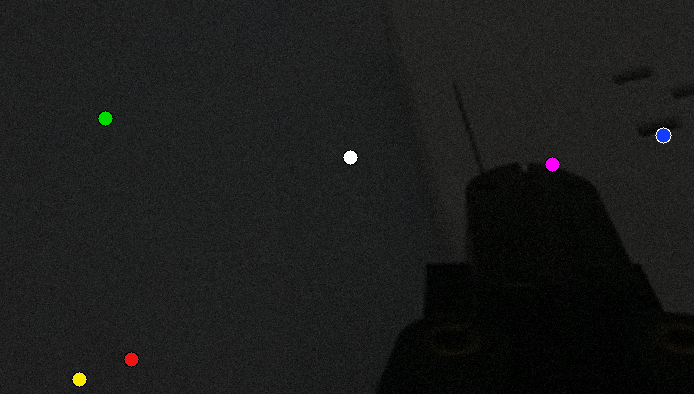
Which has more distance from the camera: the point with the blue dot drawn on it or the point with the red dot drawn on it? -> the point with the red dot drawn on it
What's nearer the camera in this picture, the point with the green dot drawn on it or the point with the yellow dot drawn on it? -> the point with the yellow dot drawn on it
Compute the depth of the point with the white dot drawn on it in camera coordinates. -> around 16.1 centimetres
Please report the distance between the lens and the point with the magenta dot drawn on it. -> around 12.0 centimetres
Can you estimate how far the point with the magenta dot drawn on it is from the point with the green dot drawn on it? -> around 11.2 centimetres
